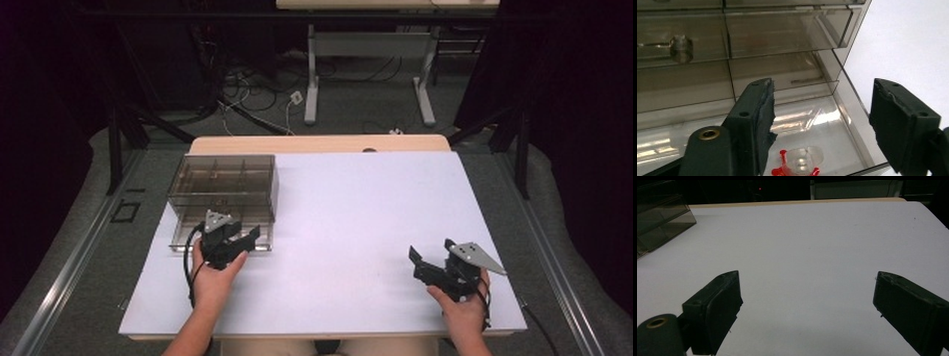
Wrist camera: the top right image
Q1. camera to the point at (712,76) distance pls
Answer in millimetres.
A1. 176 mm or so.

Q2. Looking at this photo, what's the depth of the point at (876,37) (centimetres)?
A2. Approximately 23.5 cm.

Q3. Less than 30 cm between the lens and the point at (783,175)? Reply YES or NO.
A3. YES

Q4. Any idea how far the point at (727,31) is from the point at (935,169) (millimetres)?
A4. roughly 111 mm

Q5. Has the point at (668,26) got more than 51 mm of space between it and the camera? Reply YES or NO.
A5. YES

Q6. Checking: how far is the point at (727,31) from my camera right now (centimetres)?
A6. Depth: 12.2 cm.

